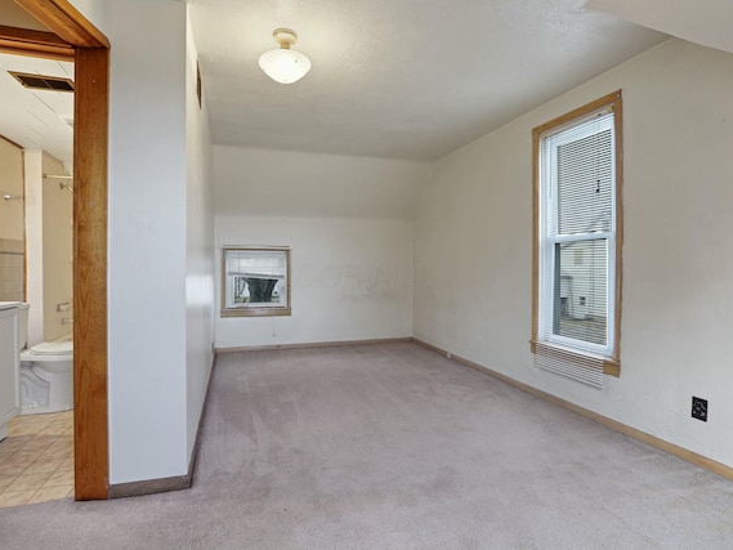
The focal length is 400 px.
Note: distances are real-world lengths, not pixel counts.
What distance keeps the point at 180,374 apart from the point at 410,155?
384 centimetres

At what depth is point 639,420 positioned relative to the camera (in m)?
2.66

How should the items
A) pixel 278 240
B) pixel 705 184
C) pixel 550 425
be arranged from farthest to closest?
pixel 278 240 > pixel 550 425 > pixel 705 184

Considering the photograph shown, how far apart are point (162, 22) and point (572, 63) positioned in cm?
255

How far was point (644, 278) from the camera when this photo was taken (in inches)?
104

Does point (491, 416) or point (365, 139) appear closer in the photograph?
point (491, 416)

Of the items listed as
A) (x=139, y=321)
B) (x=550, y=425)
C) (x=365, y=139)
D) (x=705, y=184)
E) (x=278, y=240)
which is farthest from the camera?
(x=278, y=240)

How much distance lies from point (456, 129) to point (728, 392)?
2.98 m

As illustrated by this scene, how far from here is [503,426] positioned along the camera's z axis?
9.36 ft

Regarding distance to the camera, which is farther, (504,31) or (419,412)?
(419,412)

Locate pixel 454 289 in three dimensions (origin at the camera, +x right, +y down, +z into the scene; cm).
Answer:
(106, 17, 486)

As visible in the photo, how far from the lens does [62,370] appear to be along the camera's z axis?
9.79 ft

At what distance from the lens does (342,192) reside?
5320 millimetres

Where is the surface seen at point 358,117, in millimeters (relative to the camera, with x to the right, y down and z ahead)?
(-75, -1457, 3679)

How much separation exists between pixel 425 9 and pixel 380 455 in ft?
8.29

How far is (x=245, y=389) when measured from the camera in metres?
3.64

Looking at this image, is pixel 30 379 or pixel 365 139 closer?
pixel 30 379

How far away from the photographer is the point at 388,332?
605 centimetres

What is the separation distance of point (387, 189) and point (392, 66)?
273 centimetres

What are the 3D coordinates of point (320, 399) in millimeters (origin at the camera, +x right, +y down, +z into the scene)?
(-401, 1074, 3395)

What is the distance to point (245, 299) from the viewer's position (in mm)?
5472

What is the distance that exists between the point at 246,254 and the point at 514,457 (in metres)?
4.21

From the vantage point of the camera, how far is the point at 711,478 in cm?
219
